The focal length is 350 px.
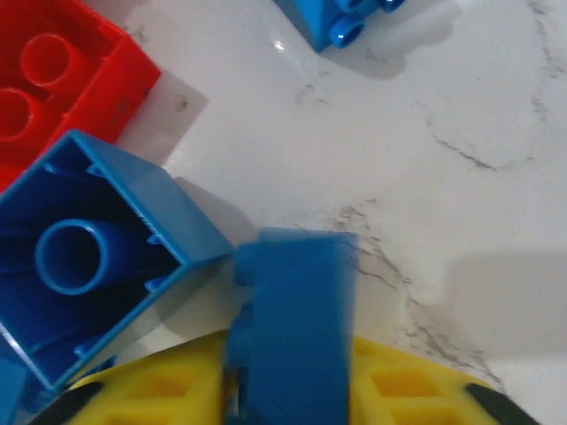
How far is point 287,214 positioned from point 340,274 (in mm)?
36

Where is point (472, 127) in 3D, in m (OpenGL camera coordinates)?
(0.052, 0.024, -0.096)

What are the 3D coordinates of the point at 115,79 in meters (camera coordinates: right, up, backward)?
(-0.040, 0.033, -0.083)

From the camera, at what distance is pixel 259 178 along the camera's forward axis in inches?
3.90

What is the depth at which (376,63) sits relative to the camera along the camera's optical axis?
0.098 m

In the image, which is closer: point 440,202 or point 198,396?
point 198,396

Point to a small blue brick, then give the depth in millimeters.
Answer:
(288, 328), 65 millimeters

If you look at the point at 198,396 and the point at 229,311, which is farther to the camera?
the point at 229,311

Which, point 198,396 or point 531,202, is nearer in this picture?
point 198,396

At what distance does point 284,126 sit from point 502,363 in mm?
87

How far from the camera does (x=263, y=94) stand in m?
0.100

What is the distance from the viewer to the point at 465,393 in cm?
6.1

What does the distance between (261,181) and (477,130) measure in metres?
0.061

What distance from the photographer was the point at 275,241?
0.218 feet

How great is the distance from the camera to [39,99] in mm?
86

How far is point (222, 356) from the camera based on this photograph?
0.246 ft

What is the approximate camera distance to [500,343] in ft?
0.302

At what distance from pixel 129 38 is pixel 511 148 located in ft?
0.333
